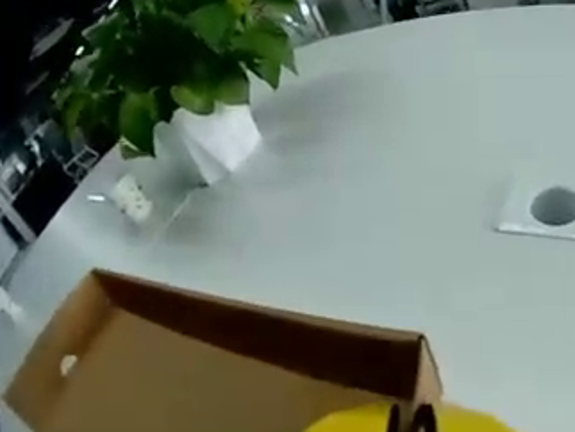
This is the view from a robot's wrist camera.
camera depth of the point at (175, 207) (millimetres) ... 585
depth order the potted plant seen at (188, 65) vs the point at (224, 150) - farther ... point at (224, 150)
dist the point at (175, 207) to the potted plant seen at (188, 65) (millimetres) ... 235
